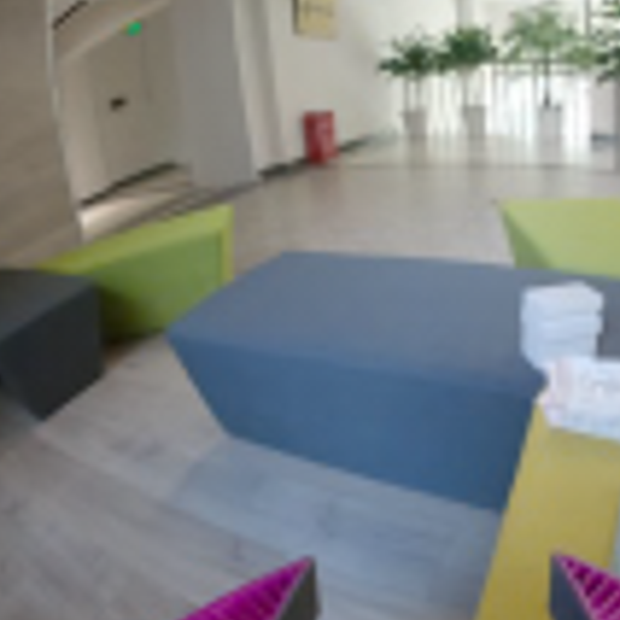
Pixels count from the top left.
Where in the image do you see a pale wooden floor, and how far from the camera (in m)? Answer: (61, 535), 1.11 meters
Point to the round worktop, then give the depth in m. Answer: There isn't a round worktop in this view.
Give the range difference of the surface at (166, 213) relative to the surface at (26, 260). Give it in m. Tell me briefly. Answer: Around 1.71 meters, I think.
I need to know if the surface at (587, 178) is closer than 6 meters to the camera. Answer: yes
